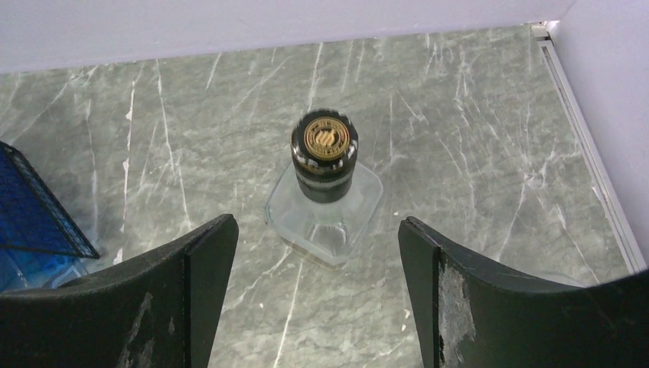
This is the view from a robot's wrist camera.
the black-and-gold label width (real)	18 millimeters
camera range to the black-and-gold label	136 millimeters
